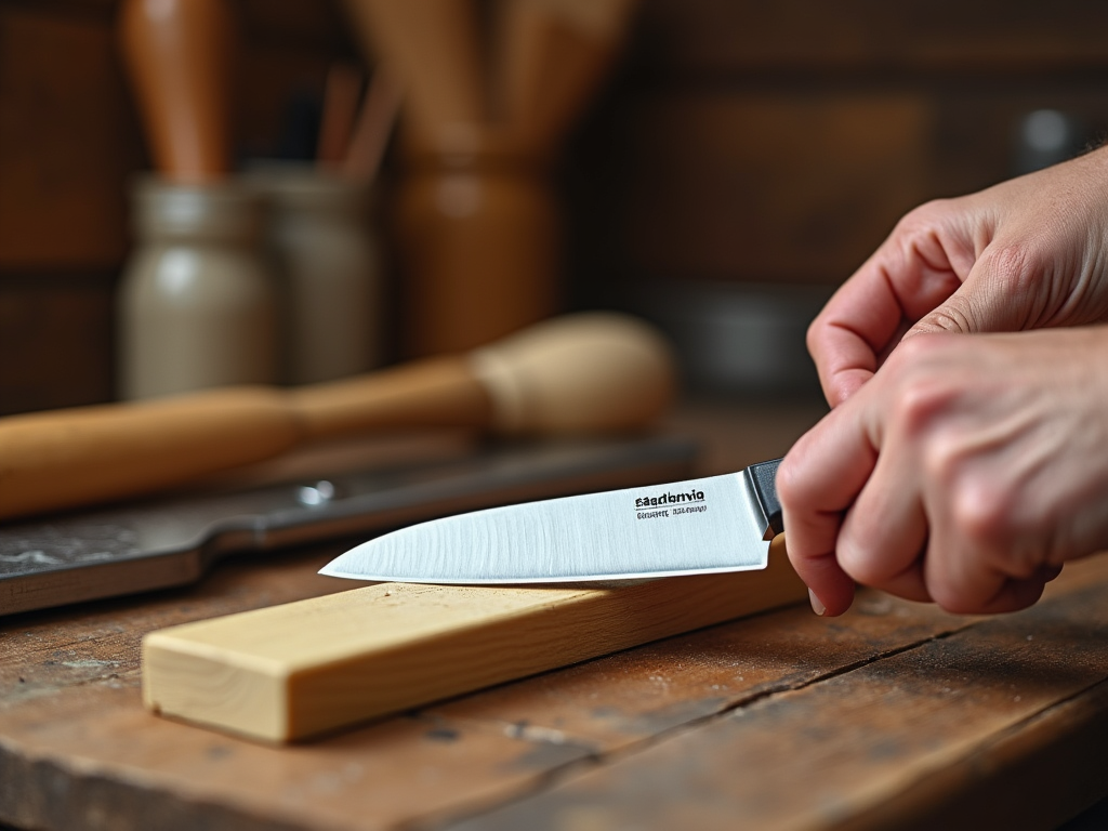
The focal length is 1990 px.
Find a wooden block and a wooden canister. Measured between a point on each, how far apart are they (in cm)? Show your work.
Wooden block: pixel (419, 643), depth ≈ 49.8 cm
Wooden canister: pixel (474, 246), depth ≈ 93.0 cm
Offset across the image ≈ 13.6 cm
Depth offset = 93.0 - 49.8 = 43.2 cm
Straight-line distance = sqrt(offset across the image^2 + depth offset^2) = sqrt(13.6^2 + 43.2^2) = 45.3 cm
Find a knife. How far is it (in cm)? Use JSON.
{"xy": [585, 536], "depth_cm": 54.5}
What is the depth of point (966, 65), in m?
0.974
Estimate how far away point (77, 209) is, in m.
0.840
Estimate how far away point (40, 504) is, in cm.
63.5
